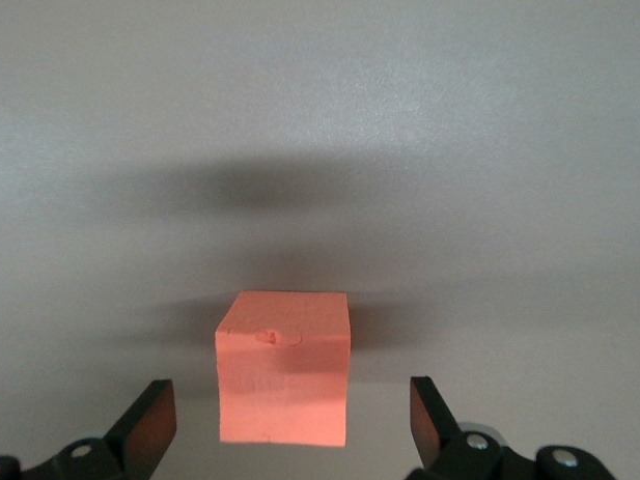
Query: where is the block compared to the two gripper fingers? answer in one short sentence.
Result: the block is in front of the gap between the two gripper fingers.
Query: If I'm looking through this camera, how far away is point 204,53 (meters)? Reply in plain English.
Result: It's about 0.208m away.
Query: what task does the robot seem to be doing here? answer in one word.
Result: grasping
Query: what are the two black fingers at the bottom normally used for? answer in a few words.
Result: gripping and holding objects
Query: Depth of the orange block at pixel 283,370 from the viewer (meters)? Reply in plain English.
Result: About 0.179m.
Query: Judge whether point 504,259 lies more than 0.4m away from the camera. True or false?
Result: false
